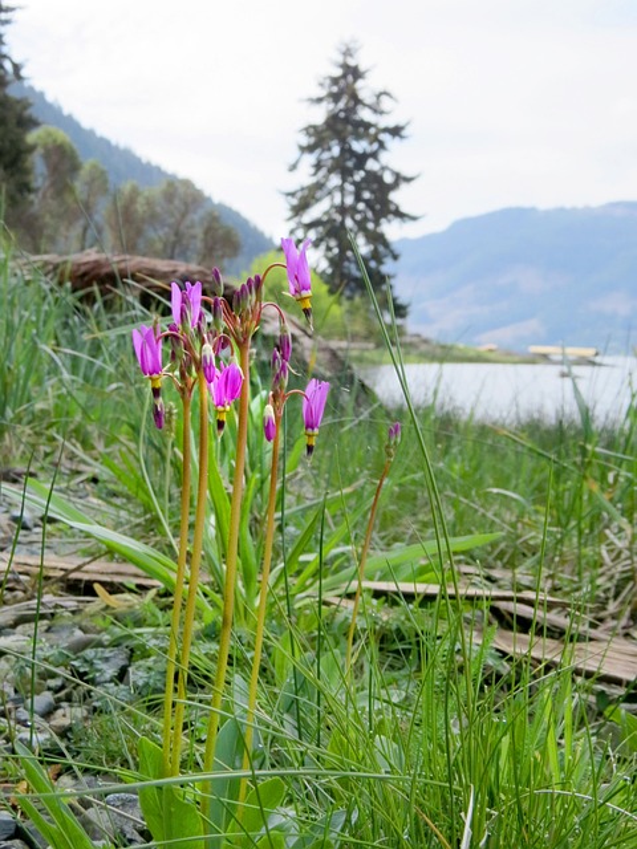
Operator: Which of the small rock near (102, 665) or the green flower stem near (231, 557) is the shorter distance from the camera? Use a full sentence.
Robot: Between the small rock near (102, 665) and the green flower stem near (231, 557), the one more in the foreground is the green flower stem.
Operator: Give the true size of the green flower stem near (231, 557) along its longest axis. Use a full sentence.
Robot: In the real world, the longest dimension of the green flower stem near (231, 557) is about 23.6 cm.
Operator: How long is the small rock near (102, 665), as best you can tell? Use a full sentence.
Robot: The longest visible dimension of the small rock near (102, 665) is 4.3 cm.
